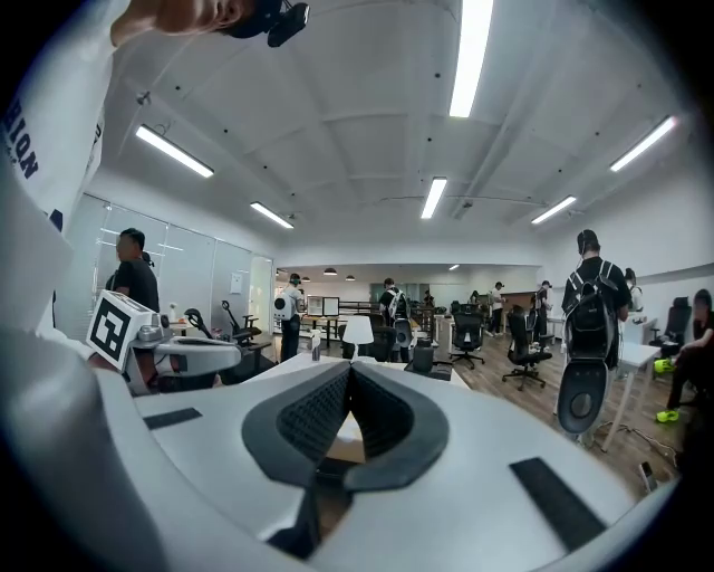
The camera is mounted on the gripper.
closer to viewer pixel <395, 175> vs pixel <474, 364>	Pixel <474, 364>
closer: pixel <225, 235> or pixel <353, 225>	Pixel <225, 235>
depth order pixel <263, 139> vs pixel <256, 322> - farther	Pixel <256, 322>
